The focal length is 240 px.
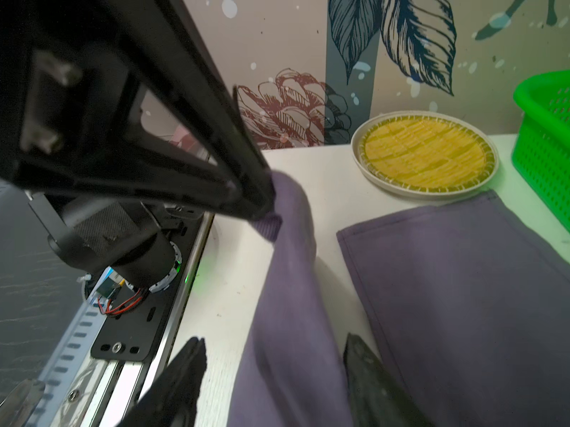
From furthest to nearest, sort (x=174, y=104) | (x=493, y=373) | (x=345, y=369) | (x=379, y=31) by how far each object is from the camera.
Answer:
1. (x=379, y=31)
2. (x=493, y=373)
3. (x=345, y=369)
4. (x=174, y=104)

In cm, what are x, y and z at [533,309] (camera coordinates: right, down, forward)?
(24.0, 8.7, 24.4)

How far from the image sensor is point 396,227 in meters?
0.314

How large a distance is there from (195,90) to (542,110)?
1.274 ft

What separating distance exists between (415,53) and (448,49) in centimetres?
4.8

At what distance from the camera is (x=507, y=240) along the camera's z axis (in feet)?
0.957

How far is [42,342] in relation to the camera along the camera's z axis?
0.872ft

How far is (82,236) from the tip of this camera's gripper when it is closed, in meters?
0.190

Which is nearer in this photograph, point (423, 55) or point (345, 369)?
point (345, 369)

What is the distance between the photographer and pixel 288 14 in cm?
37.0

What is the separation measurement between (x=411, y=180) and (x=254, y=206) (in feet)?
1.032

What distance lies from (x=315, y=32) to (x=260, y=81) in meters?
0.118

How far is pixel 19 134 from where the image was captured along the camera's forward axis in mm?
57

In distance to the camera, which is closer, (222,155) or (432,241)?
(222,155)

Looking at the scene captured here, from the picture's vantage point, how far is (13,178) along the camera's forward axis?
0.207 feet

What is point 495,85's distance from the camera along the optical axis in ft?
1.397

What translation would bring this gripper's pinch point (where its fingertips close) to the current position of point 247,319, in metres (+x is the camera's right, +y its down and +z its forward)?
(-0.039, 0.060, 0.169)

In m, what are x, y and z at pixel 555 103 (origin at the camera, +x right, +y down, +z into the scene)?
(0.363, -0.138, 0.338)

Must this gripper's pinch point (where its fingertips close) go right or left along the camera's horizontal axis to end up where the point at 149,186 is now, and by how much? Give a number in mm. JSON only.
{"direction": "left", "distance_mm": 43}

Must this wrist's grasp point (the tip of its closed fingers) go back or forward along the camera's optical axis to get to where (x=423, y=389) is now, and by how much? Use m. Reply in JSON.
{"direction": "forward", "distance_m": 0.116}

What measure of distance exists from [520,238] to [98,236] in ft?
1.451

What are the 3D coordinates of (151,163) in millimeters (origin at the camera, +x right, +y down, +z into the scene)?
(-51, -18, 90)

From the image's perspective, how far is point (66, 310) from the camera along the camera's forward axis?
288 mm

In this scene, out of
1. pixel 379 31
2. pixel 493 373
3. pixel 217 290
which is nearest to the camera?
pixel 493 373

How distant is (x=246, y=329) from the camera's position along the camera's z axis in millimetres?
259

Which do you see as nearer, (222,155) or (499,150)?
(222,155)

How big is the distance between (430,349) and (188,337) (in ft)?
0.795
